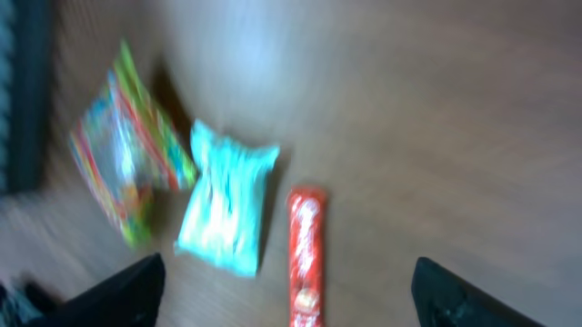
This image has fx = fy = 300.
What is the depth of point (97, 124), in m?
0.29
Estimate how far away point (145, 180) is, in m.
0.29
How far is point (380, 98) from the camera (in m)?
0.23
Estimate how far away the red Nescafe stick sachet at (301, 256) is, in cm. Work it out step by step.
Actual size ≈ 2.9 cm
Opposite edges: (289, 256), (322, 256)
Size in pixels = 322 − 289 = 33 px
Depth = focal length × actual size / size in pixels = 300 × 2.9 / 33 = 26.4 cm
